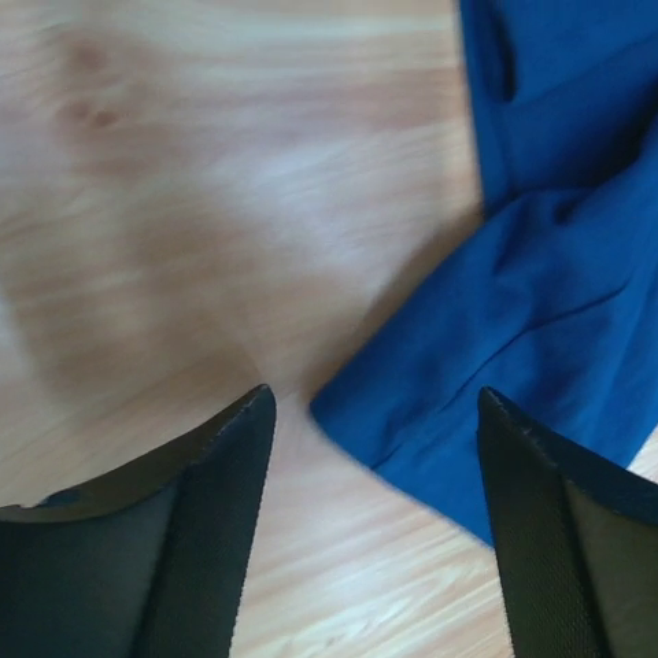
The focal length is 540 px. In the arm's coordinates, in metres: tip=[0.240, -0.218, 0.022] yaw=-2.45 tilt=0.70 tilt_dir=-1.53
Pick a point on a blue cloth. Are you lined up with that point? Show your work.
Blue cloth: pixel (639, 124)
Where the gripper would land if it went straight down: (355, 390)
Error right in the picture ≈ 0.100 m
Error up in the picture ≈ 0.077 m
Picture right, in the arm's axes = (cos(yaw), sin(yaw)) = (cos(-2.45), sin(-2.45)) = (-0.770, -0.638)
Picture up, in the arm's axes = (-sin(yaw), cos(yaw)) = (0.638, -0.770)
Move = error right × picture right + error up × picture up = 0.100 × (-0.770, -0.638) + 0.077 × (0.638, -0.770) = (-0.028, -0.123) m
Goal = tip + move = (0.240, -0.218) + (-0.028, -0.123) = (0.212, -0.341) m
Length of the move = √((-0.028)² + (-0.123)²) = 0.126 m
Lined up (within 0.02 m)? 0.126 ≥ 0.02, so no
